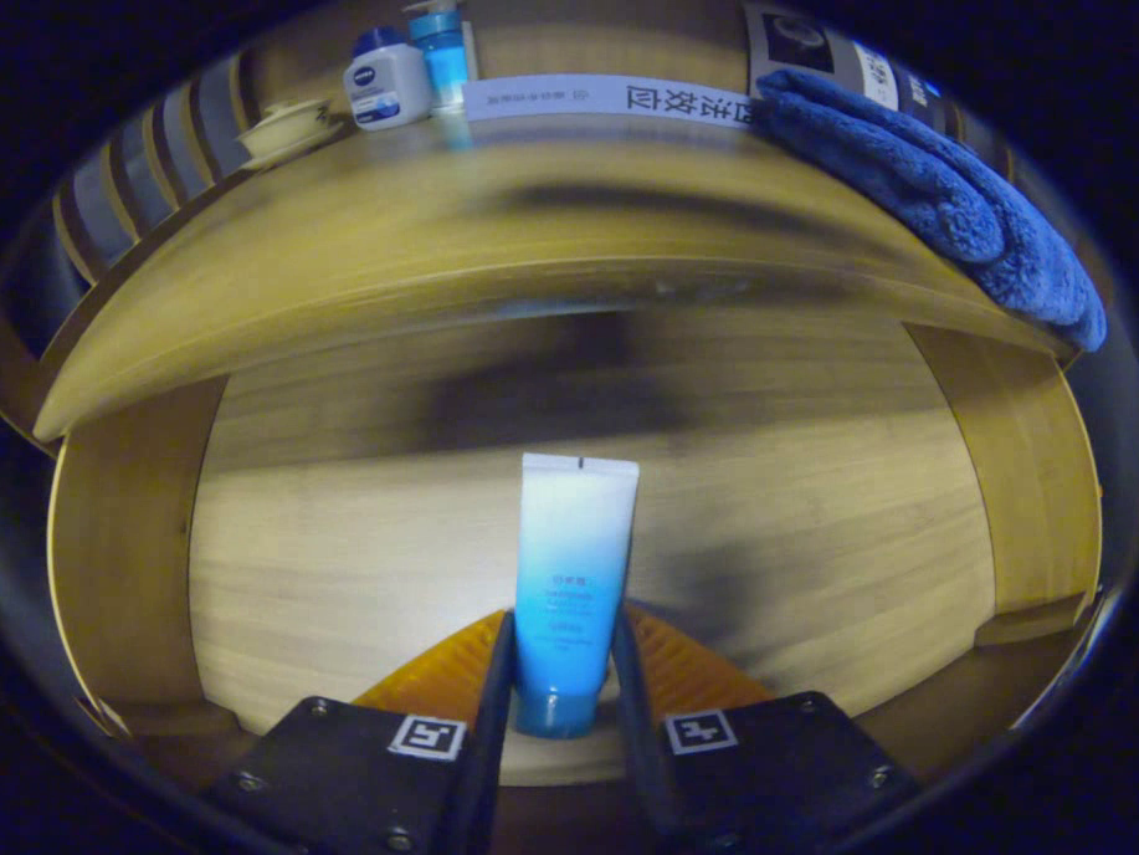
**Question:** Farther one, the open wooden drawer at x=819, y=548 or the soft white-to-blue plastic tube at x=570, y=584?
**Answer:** open wooden drawer

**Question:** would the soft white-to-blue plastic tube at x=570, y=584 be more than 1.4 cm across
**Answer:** Yes.

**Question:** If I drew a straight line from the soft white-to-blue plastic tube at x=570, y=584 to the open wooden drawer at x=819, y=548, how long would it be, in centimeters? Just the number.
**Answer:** 11.4

